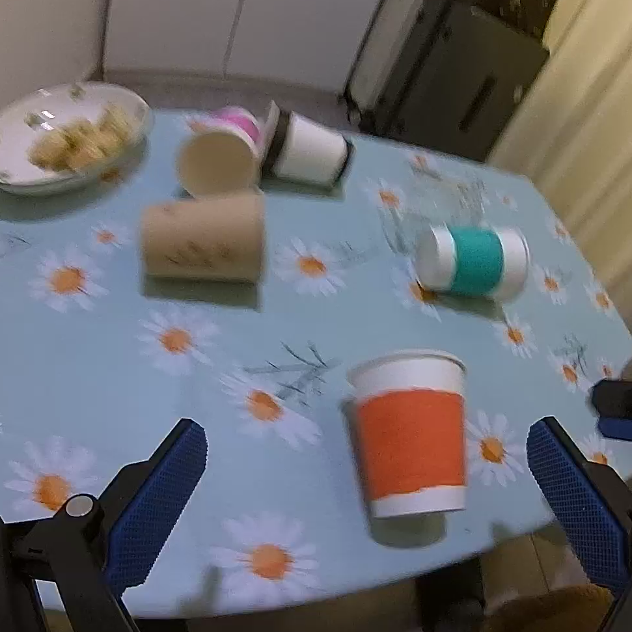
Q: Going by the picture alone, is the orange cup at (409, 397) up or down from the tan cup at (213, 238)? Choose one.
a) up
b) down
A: b) down
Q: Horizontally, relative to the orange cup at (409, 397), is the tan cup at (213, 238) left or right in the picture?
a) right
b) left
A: b) left
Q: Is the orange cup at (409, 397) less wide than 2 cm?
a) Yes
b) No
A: b) No
